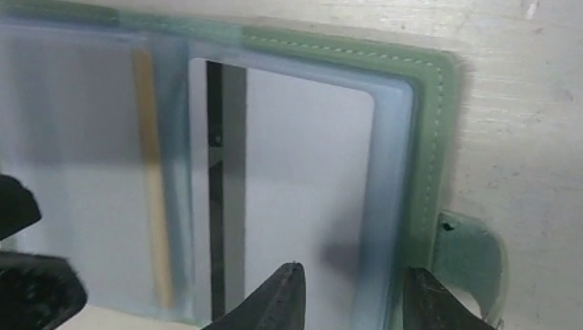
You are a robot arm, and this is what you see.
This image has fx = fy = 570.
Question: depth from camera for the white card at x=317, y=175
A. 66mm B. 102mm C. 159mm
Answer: C

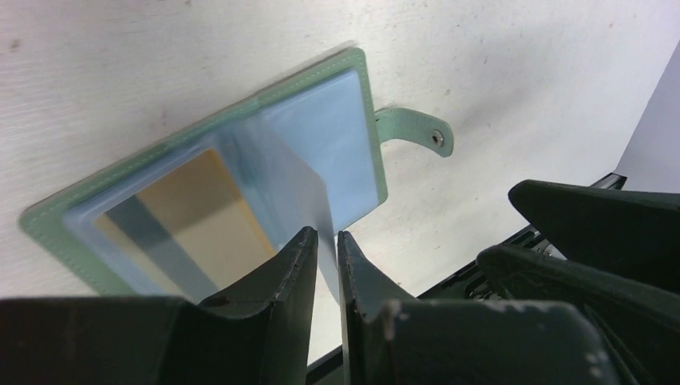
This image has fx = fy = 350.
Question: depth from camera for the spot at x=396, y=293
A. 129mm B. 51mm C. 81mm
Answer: C

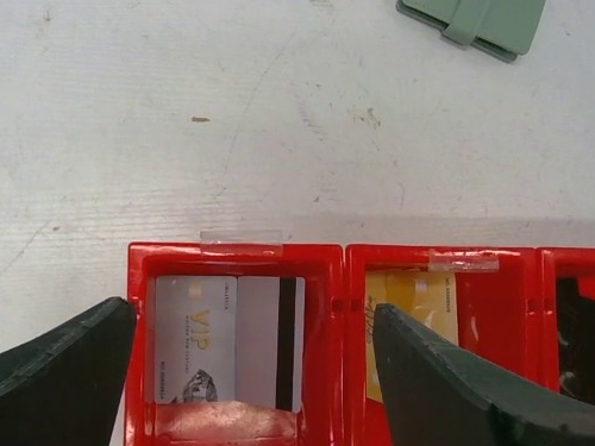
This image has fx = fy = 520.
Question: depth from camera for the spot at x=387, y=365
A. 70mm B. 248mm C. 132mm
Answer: C

